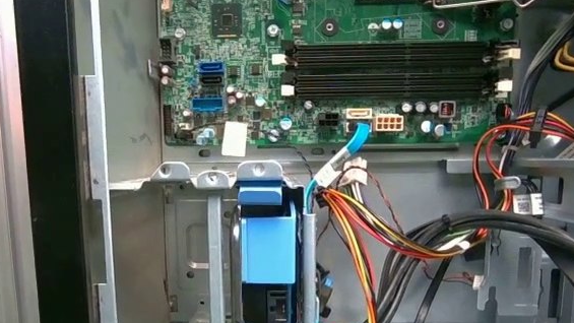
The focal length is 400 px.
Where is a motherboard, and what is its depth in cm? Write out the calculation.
Position in the image: (302, 52)
Endpoints: (161, 53), (517, 53)
Size in the image = 517 − 161 = 356 px
Physical size ≈ 23.8 cm
Depth = focal length × physical size / size in the image = 400 × 23.8 / 356 = 26.7 cm
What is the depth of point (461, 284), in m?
0.31
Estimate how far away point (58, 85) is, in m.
0.14
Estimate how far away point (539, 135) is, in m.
0.24
